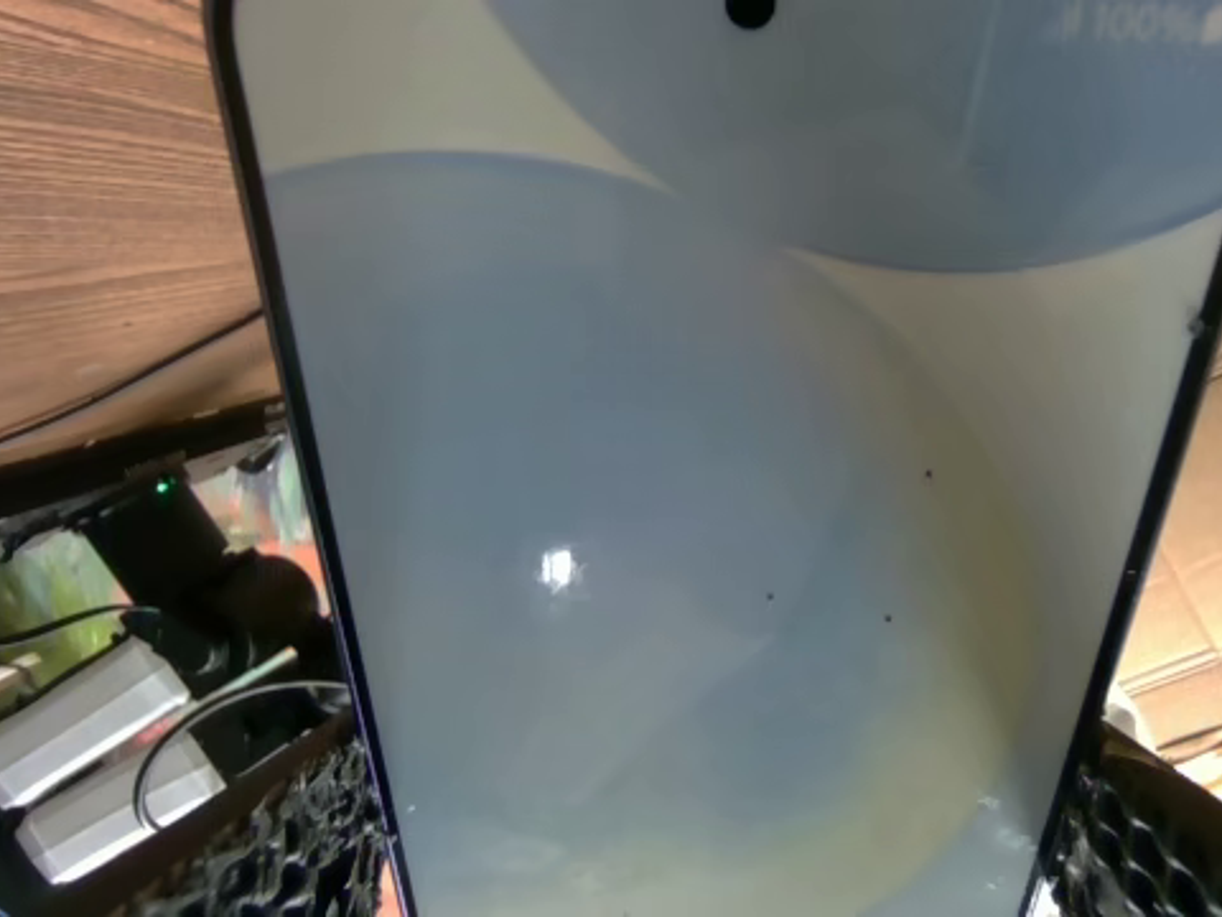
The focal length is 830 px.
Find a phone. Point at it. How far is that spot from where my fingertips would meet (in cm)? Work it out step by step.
Where the fingertips would meet: pixel (728, 752), depth ≈ 9.5 cm
Phone: pixel (747, 276), depth ≈ 6.4 cm
Ahead = object depth - fingertip depth = 6.4 - 9.5 = -3.1 cm
Right of the fingertips ≈ 0.2 cm
Down from the fingertips ≈ -4.8 cm
Distance = sqrt(ahead^2 + right^2 + down^2) = sqrt((-3.1)^2 + 0.2^2 + (-4.8)^2) = 5.7 cm
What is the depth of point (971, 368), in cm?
6.7
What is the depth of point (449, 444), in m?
0.070
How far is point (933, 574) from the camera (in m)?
0.075
